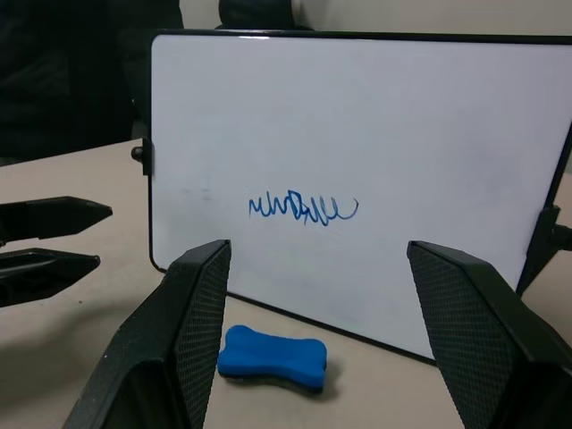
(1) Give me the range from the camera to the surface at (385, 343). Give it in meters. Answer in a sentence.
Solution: The distance between the lens and the surface at (385, 343) is 0.242 metres.
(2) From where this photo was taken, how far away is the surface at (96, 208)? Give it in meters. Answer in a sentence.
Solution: The distance between the lens and the surface at (96, 208) is 0.237 metres.
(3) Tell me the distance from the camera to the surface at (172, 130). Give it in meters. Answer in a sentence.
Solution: The depth of the surface at (172, 130) is 0.273 metres.
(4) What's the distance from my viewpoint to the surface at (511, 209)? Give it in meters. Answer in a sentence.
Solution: Seen from the camera, the surface at (511, 209) lies at a depth of 0.189 metres.
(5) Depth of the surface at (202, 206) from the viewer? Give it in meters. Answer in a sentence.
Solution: From the lens, the surface at (202, 206) is about 0.277 metres away.
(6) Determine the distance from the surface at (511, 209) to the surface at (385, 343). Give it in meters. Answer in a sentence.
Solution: The straight-line distance between the surface at (511, 209) and the surface at (385, 343) is 0.119 metres.
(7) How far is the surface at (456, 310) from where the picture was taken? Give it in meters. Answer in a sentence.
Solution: The camera sees the surface at (456, 310) at a depth of 0.076 metres.
